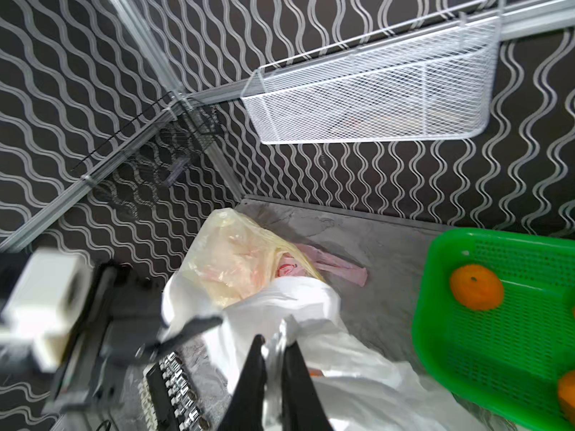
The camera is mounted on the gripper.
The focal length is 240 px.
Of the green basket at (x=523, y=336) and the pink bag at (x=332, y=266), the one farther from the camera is the pink bag.
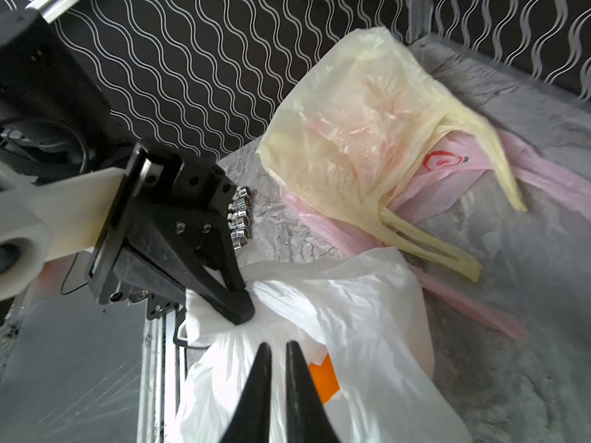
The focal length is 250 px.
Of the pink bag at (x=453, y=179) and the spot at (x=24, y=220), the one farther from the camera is the pink bag at (x=453, y=179).
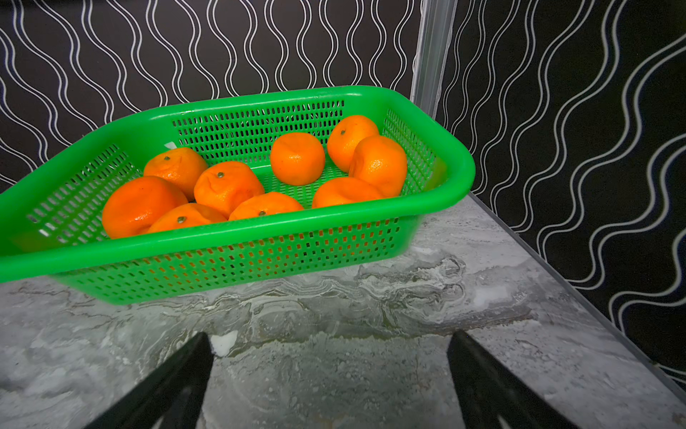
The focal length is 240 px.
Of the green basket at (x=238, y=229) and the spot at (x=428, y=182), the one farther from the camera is the spot at (x=428, y=182).
